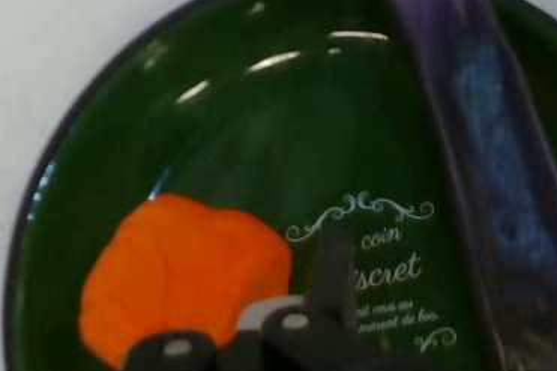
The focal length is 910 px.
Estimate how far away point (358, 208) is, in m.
0.327
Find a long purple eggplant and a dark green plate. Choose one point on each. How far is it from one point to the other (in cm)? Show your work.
Long purple eggplant: pixel (512, 217), depth ≈ 28.0 cm
Dark green plate: pixel (269, 101), depth ≈ 33.8 cm
Difference across the image ≈ 9.0 cm
Depth difference = 33.8 - 28.0 = 5.8 cm
Total distance = √(difference across the image² + depth difference²) = √(9.0² + 5.8²) = 10.7 cm
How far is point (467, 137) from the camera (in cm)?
28.3
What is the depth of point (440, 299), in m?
0.316
